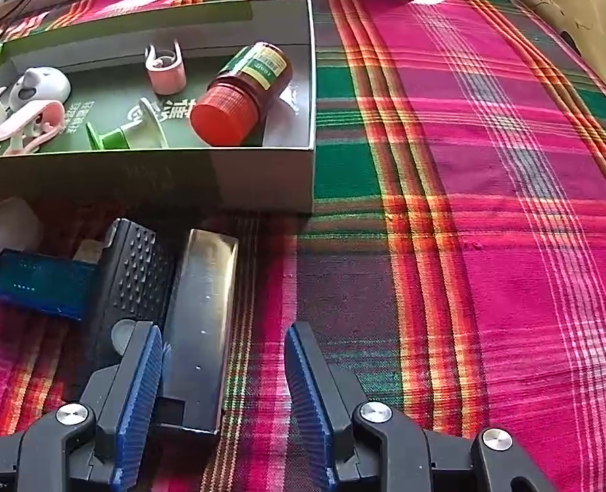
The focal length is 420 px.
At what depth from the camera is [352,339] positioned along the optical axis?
140 millimetres

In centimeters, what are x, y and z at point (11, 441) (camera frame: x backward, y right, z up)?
(-6.4, -5.8, -4.2)

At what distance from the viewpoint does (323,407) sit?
84 millimetres

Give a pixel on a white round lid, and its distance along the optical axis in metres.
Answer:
(11, 223), 0.147 metres

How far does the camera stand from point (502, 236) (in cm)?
16.5

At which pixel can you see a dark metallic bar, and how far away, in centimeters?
(202,318), 12.6 centimeters

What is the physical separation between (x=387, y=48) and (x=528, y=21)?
0.191 m

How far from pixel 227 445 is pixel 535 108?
0.250m

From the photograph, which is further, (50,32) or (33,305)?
(50,32)

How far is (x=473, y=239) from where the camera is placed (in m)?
0.165

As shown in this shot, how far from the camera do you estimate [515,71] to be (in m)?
0.251

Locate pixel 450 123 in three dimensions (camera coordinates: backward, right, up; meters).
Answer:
(-0.209, 0.082, 0.064)

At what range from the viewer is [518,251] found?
0.528ft

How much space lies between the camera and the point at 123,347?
0.368 feet

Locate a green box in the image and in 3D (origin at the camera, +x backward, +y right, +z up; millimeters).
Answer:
[121,183], at (-159, -75, 26)

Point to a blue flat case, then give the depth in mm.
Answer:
[40, 284], 135 mm

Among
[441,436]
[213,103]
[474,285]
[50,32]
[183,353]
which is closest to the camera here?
[441,436]

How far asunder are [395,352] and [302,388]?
0.168ft

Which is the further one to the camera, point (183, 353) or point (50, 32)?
point (50, 32)

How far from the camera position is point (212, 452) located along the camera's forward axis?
0.116 m

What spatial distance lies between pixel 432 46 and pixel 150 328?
0.266 m

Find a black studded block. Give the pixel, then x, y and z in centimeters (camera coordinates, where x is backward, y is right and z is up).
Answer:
[134,284], at (-12.5, -5.4, -1.3)

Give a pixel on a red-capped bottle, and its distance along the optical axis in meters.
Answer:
(242, 95), 0.178 meters
